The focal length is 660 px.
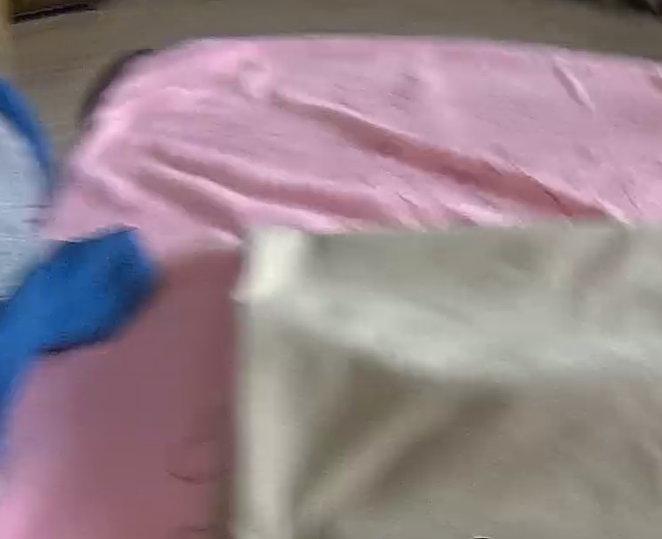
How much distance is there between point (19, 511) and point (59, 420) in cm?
4.0

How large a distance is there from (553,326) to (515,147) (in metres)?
0.172

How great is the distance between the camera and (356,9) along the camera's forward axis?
1883 mm

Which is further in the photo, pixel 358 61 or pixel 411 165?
pixel 358 61

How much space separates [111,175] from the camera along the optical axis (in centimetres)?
36.7

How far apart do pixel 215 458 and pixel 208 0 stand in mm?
2043

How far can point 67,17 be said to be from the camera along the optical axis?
1.972 m

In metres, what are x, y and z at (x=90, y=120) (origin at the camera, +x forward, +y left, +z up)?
(0.425, 0.168, 0.108)

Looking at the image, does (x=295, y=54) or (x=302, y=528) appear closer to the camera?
(x=302, y=528)

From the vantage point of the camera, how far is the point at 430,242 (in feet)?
0.965

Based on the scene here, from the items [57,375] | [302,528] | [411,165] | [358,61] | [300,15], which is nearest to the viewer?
[302,528]

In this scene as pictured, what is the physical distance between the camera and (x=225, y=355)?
0.255 m

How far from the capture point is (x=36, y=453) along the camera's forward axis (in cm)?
21.9

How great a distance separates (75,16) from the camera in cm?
198.1

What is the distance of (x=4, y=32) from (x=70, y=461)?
31.5cm

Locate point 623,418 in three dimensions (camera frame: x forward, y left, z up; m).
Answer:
(0.199, -0.098, -0.048)

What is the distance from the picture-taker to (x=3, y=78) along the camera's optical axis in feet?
1.222
